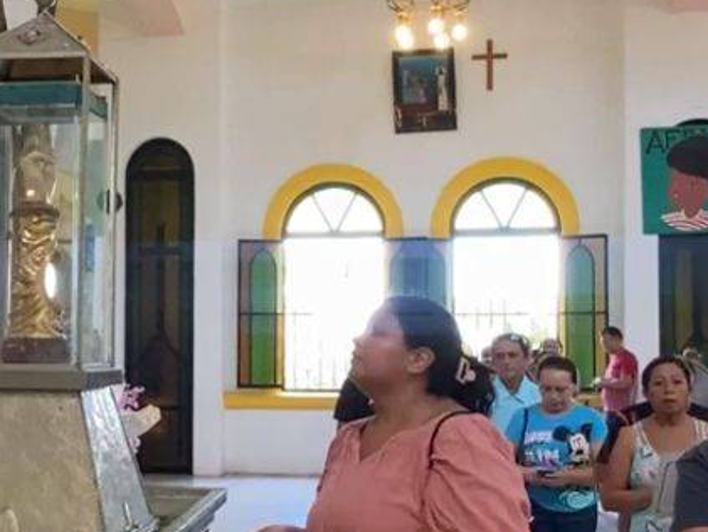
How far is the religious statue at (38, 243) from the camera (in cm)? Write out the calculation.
Edge pixels: (35, 124), (33, 363)
Real span ≈ 37.2 cm
Span in the image = √((35 - 33)² + (363 - 124)²) = 239 px
Focal length ≈ 1170 px
Distance from the camera = focal length × real span / span in the image = 1170 × 37.2 / 239 = 182.1 cm
